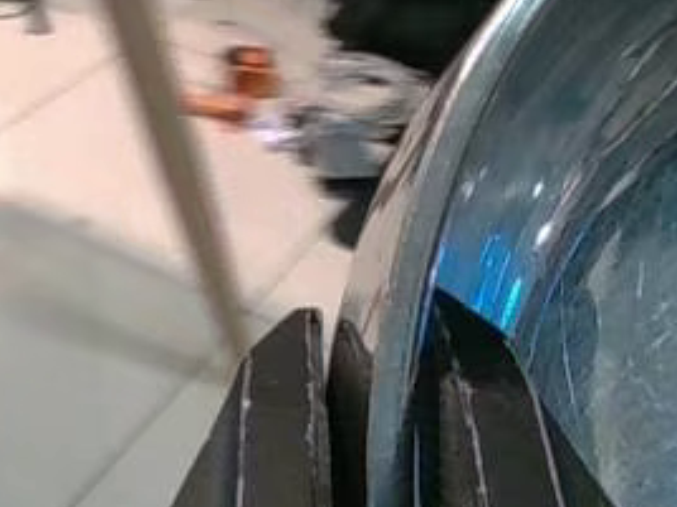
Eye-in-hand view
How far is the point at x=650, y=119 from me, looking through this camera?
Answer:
12.8 cm
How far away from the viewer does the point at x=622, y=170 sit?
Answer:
12.7 cm
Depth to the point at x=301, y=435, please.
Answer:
7.9 cm
